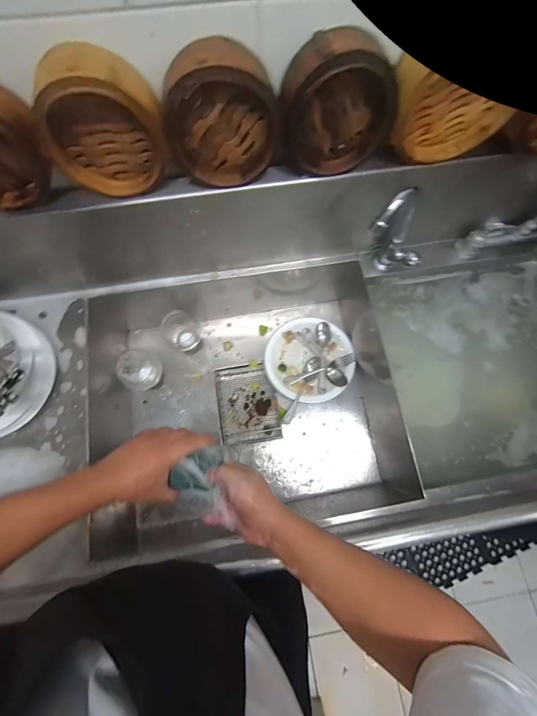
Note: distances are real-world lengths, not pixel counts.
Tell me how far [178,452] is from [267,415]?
421 millimetres

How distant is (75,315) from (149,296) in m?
0.231

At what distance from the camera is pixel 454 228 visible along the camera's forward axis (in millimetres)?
662

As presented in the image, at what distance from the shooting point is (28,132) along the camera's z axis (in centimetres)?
35.0

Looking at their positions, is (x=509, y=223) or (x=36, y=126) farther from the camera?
(x=509, y=223)

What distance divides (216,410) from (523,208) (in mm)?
806

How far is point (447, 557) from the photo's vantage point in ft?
4.140

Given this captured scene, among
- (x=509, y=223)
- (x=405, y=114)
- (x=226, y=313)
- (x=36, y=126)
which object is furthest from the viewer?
(x=226, y=313)

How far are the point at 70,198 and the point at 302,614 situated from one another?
78.2cm

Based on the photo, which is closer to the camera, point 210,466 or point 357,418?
point 210,466

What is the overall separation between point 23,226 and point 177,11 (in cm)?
45.5

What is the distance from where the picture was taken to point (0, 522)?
313 millimetres

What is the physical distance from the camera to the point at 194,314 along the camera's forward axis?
2.819ft

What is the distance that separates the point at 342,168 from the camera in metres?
0.454

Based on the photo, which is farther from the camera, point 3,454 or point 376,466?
point 376,466

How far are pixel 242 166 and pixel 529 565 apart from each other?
1820 millimetres

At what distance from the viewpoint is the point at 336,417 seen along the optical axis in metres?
0.789

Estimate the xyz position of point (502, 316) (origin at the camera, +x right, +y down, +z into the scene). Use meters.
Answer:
(0.556, -0.097, 0.718)

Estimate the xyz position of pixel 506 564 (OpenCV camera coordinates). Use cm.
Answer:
(98.7, 86.1, 123.8)

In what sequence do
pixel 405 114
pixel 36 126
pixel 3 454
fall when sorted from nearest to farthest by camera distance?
pixel 36 126 < pixel 405 114 < pixel 3 454

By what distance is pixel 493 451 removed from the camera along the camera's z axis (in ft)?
1.988

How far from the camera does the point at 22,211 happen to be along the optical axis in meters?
0.441

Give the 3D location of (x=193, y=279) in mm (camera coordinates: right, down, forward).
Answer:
(-169, -174, 669)
